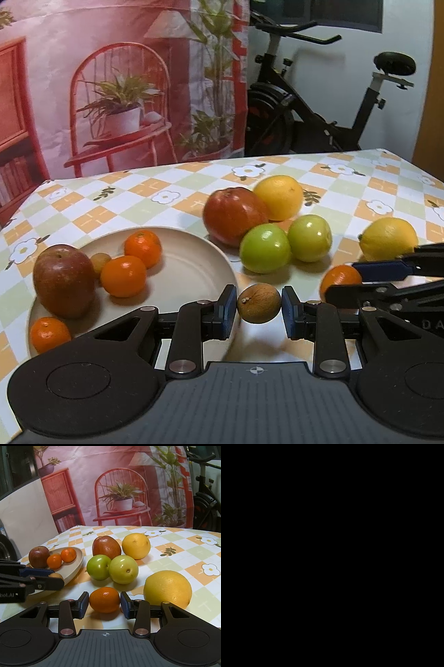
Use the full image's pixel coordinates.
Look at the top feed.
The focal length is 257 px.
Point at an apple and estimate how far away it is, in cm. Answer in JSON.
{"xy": [63, 280], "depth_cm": 15.5}
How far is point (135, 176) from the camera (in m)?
0.431
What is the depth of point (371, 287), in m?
0.162
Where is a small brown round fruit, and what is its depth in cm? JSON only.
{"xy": [260, 303], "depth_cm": 14.6}
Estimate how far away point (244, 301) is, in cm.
14.8
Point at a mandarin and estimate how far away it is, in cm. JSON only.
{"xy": [123, 276], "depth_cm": 19.3}
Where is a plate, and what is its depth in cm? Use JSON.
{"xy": [195, 270], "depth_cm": 23.8}
